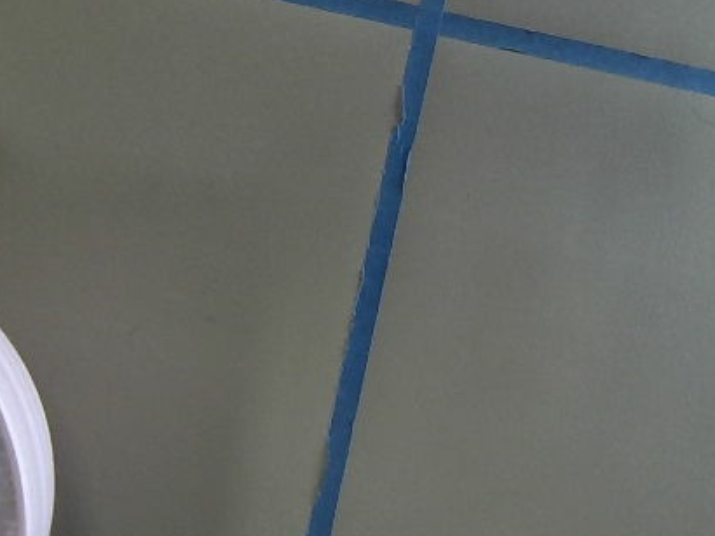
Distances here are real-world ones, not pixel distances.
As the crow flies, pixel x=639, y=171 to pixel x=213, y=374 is 197 millimetres.
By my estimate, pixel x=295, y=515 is 341 millimetres from the camera.
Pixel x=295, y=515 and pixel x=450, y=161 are 163 millimetres apart.
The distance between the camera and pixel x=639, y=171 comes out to 333 millimetres.
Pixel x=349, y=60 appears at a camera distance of 334 millimetres.
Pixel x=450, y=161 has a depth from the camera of 335 millimetres.
